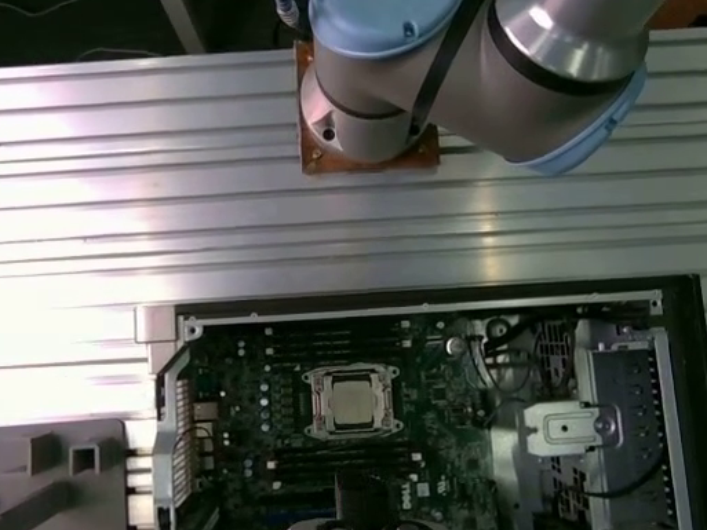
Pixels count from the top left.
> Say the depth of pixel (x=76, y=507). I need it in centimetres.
55.5
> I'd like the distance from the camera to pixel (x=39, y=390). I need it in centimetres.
58.3
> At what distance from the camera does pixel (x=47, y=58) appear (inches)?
60.9
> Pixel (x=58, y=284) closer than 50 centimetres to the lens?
No
